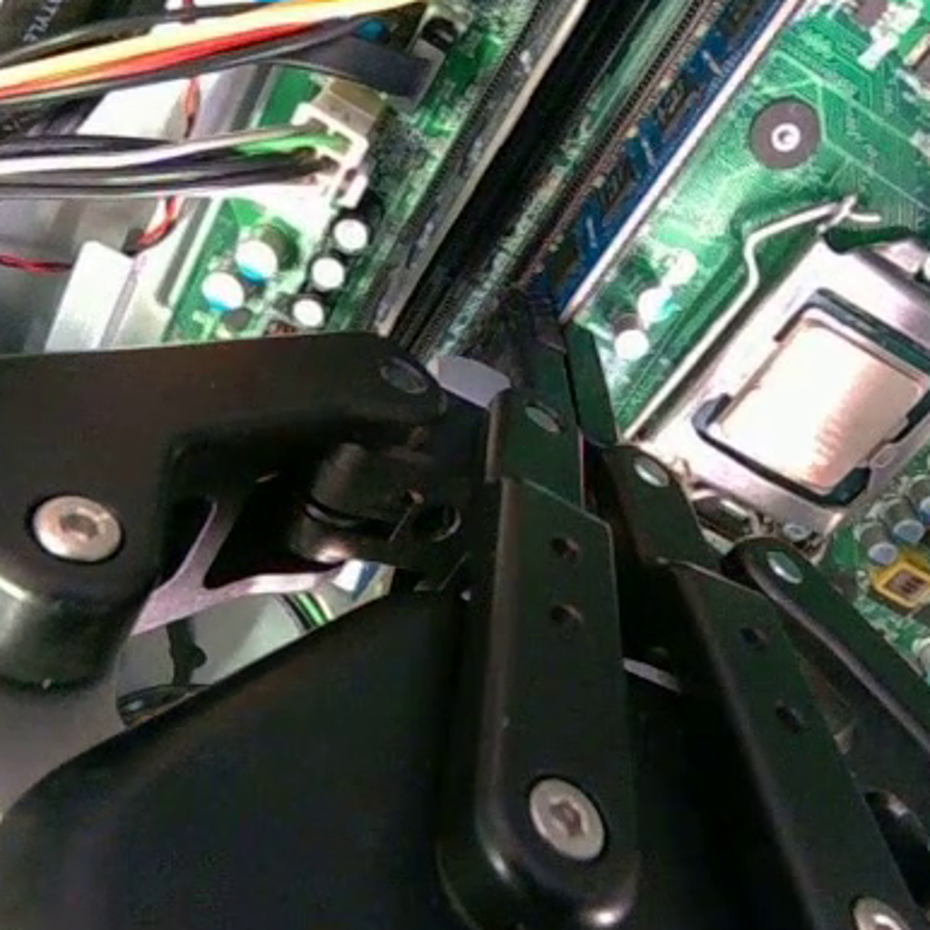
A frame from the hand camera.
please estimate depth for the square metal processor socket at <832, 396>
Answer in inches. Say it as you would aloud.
seven inches
